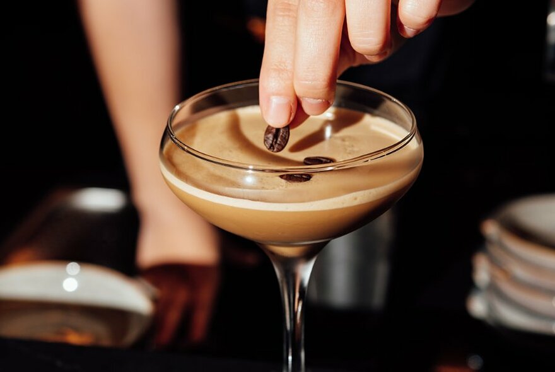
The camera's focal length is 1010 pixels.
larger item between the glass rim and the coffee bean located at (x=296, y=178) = The glass rim.
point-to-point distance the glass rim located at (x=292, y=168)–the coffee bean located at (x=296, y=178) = 0.007 m.
